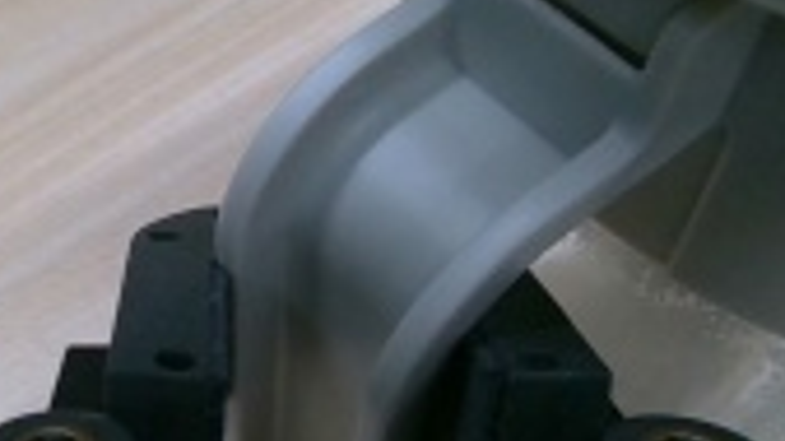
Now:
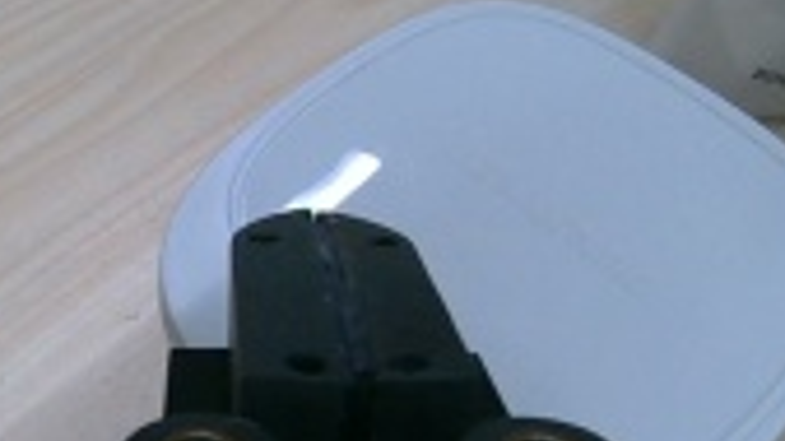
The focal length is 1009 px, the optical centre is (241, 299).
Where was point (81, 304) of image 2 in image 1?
[323, 17]
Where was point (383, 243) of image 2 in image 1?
moved
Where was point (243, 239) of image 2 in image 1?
on the gripper
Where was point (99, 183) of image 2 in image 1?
out of view
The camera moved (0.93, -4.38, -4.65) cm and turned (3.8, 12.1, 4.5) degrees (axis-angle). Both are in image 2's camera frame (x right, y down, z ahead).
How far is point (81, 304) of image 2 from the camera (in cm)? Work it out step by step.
Same point in image 1: (323, 17)
Lens distortion: small
With the camera's turn undone = (323, 17) rotated by (-3.8, -12.1, -4.5) degrees = (90, 89)
Disparity in y = 89 - 304 = -215 px
Pixels from centre = 89 - 299 = -210 px
Depth = (focal length * move down - pixels from centre * move ahead) / disparity = (1009 * (-4.38) - (-210) * (-4.65)) / (-215) = (-4419.42 - 976.5) / (-215) = -5395.92 / (-215) = 25.1 cm
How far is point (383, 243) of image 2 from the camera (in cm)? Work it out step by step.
Same point in image 1: it moved, so can't triangulate
Estimated depth ~ 10.7 cm
